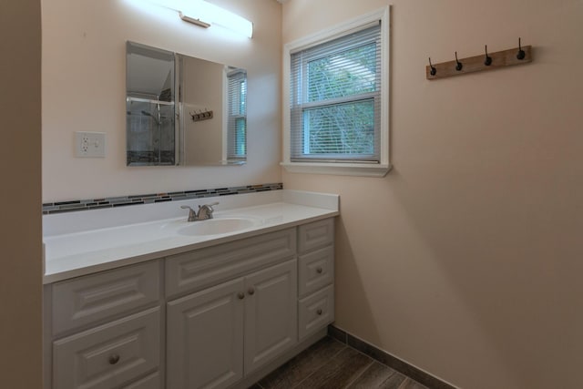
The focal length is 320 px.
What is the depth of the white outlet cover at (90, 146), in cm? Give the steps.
Opposite edges: (74, 144), (106, 144)
Physical span ≈ 14.7 cm
Span in pixels = 106 − 74 = 32 px
Depth = focal length × physical span / span in pixels = 320 × 14.7 / 32 = 147.0 cm
